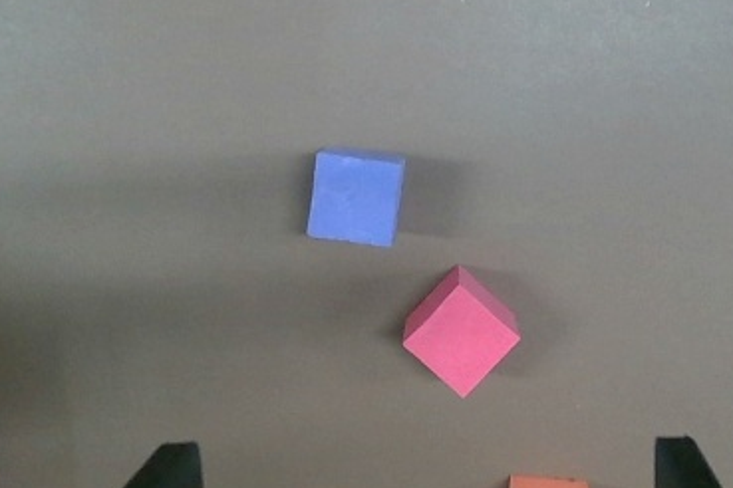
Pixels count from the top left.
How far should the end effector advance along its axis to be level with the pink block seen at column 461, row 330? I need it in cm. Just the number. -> 36.2
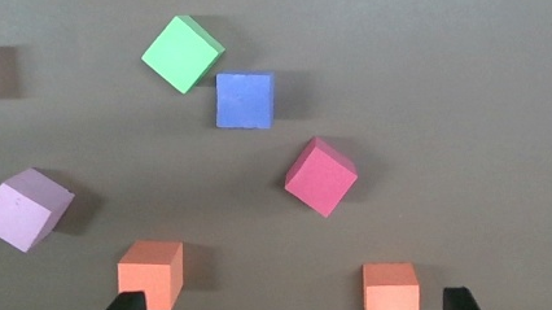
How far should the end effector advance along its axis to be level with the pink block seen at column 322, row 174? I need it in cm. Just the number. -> 38.8
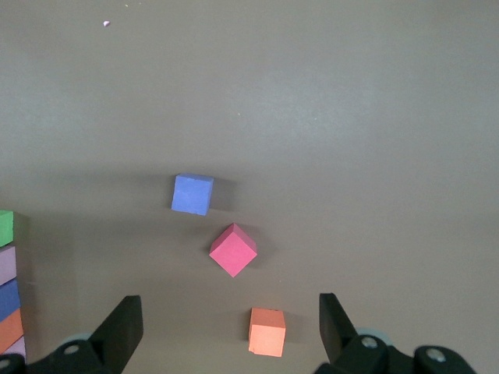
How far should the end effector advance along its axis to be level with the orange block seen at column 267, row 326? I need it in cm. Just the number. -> 35.6
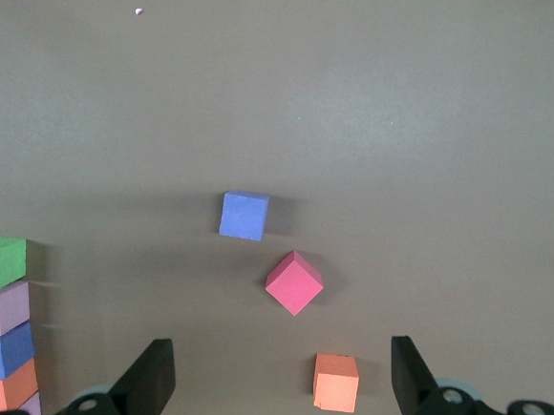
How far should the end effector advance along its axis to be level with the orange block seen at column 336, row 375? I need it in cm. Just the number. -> 35.9
